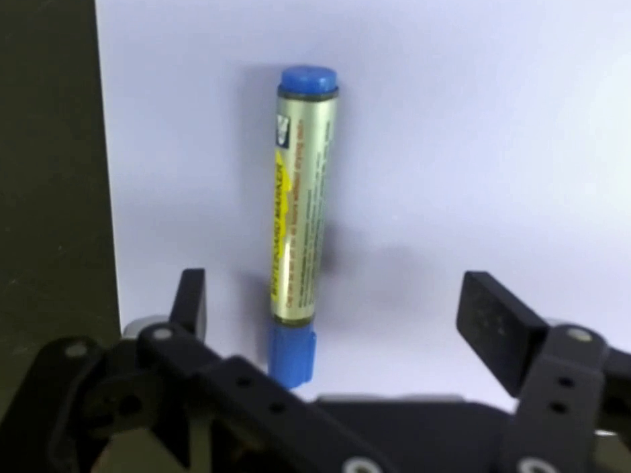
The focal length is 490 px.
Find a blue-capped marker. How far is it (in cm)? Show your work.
Pixel: (304, 204)
Edge pixels: (273, 225), (323, 229)
Size in pixels = √((323 - 273)² + (229 - 225)²) = 50 px
Actual size ≈ 1.9 cm
Distance = focal length × actual size / size in pixels = 490 × 1.9 / 50 = 18.6 cm
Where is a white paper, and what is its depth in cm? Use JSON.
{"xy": [415, 158], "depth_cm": 17.9}
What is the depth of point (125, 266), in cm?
19.9
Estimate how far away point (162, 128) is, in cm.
17.1
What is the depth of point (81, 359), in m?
0.10
